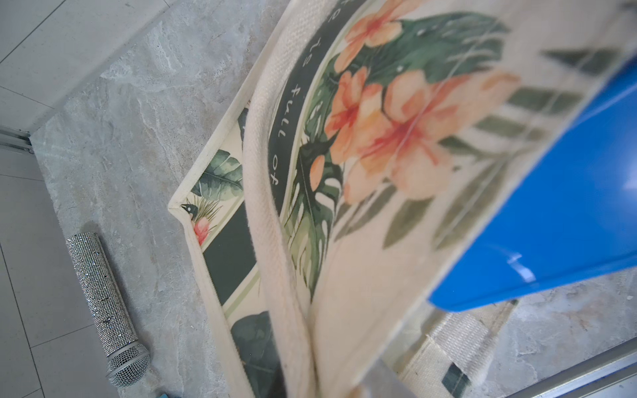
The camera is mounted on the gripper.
Q1. Next: the spot at pixel [185, 200] or the spot at pixel [127, 38], which is closer to the camera?
A1. the spot at pixel [185, 200]

Q2. How far back from the lens is the spot at pixel [205, 92]?
A2. 13.9 in

Q3. How far off is the spot at pixel [239, 53] from whoever took this picture?
A3. 13.7 in

Q4. Need depth of the spot at pixel [283, 212] from the camera.
A4. 5.6 in

Q5. What's the distance from my viewpoint to the spot at pixel [298, 116]?
A5. 6.4 in

Q6. I'd like the distance from the camera to the spot at pixel [99, 59].
A6. 15.7 in

